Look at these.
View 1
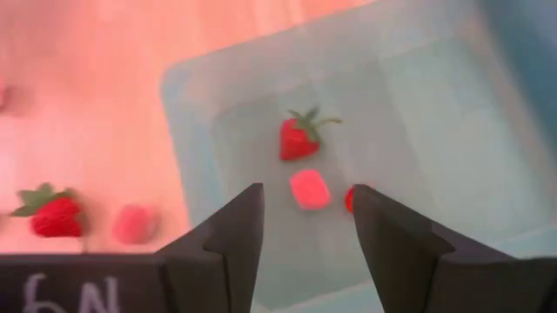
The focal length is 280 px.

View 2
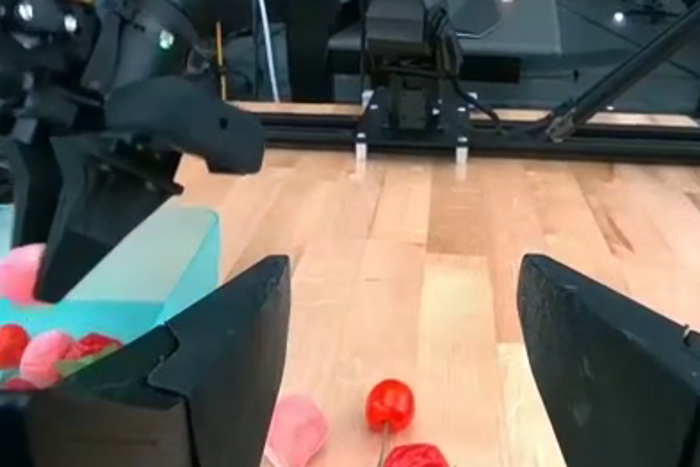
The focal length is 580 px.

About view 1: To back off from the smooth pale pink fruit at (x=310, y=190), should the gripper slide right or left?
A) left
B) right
A)
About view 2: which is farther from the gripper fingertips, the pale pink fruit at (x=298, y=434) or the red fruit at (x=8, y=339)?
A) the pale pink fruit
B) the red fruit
B)
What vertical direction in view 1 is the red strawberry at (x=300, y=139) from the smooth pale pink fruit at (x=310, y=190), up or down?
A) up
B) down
A)
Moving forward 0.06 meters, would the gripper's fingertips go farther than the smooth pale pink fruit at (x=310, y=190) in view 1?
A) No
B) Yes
A)
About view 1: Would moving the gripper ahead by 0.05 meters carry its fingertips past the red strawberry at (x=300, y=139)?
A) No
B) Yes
A)
